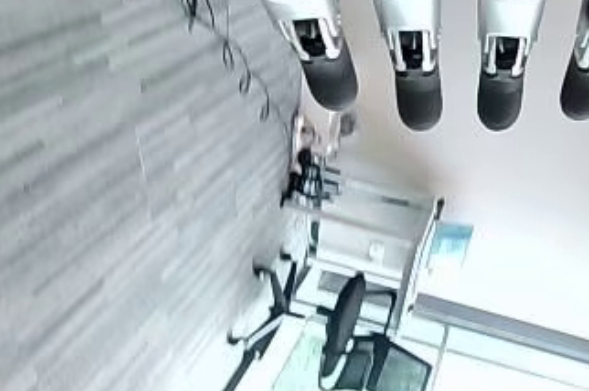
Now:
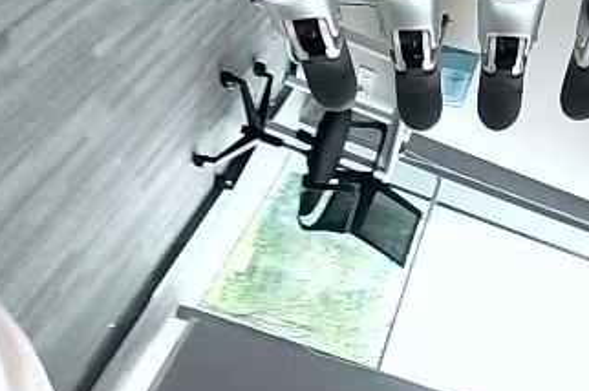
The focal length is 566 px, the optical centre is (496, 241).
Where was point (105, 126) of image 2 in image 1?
[165, 324]
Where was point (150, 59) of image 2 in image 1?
[203, 266]
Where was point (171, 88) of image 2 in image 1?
[216, 285]
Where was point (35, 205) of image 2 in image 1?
out of view
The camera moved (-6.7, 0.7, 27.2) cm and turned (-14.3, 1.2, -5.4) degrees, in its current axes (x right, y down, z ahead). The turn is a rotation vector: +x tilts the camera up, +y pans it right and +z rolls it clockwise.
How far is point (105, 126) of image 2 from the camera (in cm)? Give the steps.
Match in image 1: (165, 324)
Lens distortion: small
With the camera's turn undone = (165, 324) rotated by (14.3, -1.2, 5.4) degrees = (149, 150)
Shift in x = 149 - 105 = 44 px
Pixels from centre = 149 - 496 = -347 px
Depth = (focal length * move right - pixels from centre * move ahead) / shift = (566 * (-6.7) - (-347) * 27.2) / 44 = (-3792.2 - (-9438.4)) / 44 = 5646.2 / 44 = 128.3 cm
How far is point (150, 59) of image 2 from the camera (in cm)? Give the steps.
Match in image 1: (203, 266)
Lens distortion: small
With the camera's turn undone = (203, 266) rotated by (14.3, -1.2, 5.4) degrees = (185, 93)
Shift in x = 185 - 150 = 35 px
Pixels from centre = 185 - 496 = -311 px
Depth = (focal length * move right - pixels from centre * move ahead) / shift = (566 * (-6.7) - (-311) * 27.2) / 35 = (-3792.2 - (-8459.2)) / 35 = 4667 / 35 = 133.3 cm
